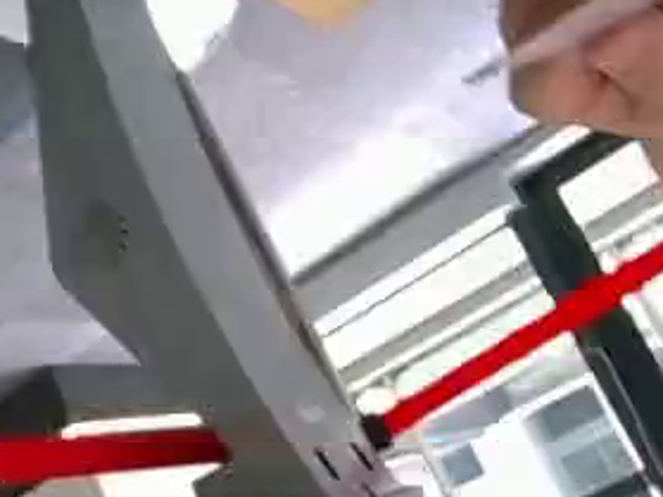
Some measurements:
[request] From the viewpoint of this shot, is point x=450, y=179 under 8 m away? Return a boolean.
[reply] true
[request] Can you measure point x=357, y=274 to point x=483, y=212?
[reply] 0.48 m
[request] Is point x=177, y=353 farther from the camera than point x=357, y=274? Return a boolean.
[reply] false
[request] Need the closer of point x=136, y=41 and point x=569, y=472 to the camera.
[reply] point x=136, y=41
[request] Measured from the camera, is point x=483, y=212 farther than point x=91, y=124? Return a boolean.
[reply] true
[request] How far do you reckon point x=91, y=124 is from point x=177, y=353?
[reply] 0.34 m
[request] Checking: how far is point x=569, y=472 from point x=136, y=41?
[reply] 2.69 m
